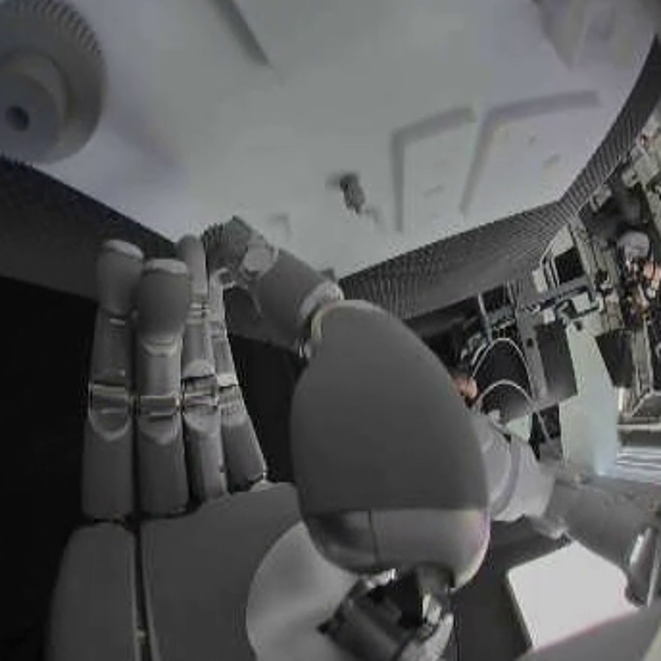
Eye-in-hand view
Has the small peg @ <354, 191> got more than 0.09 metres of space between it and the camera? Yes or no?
yes

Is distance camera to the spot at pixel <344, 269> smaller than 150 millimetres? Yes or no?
no

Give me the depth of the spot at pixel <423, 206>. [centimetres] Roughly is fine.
20

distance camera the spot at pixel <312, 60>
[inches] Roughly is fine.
3

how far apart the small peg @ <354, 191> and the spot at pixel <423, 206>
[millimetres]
79

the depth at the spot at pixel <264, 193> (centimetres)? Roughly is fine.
15

